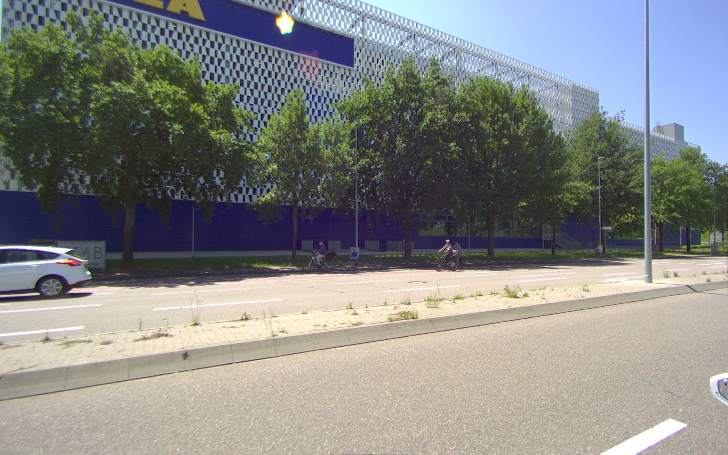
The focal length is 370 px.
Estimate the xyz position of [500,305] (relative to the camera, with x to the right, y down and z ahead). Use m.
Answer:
(2.46, 1.32, 6.85)

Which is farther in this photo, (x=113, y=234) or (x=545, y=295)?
(x=113, y=234)

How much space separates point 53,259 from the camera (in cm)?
1063

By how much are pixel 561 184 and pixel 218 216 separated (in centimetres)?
3608

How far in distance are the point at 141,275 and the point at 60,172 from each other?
30.8 ft

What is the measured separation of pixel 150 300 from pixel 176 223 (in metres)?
29.0

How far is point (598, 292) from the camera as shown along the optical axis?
27.7ft

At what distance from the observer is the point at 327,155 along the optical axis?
81.7ft

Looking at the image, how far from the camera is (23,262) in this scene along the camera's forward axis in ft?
33.7

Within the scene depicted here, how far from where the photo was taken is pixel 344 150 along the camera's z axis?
28332 mm

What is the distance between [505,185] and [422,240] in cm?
1920

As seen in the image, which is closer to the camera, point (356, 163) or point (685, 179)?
point (356, 163)

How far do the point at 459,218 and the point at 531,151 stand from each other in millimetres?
10098

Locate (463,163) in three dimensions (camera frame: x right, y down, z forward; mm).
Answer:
(8266, -5454, 32019)

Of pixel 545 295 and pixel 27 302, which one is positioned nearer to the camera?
pixel 545 295

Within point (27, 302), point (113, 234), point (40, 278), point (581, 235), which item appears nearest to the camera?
point (27, 302)

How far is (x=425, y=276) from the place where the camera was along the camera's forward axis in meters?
15.7

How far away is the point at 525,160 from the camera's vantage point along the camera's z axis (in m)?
32.5

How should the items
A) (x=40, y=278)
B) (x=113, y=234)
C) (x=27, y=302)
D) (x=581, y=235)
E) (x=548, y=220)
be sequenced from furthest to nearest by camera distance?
(x=581, y=235) → (x=548, y=220) → (x=113, y=234) → (x=40, y=278) → (x=27, y=302)

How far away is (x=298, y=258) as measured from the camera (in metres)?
28.7

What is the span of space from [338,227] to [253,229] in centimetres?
981

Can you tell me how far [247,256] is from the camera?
92.4 feet

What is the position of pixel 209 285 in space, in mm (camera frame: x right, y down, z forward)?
(-5449, 1833, 12899)
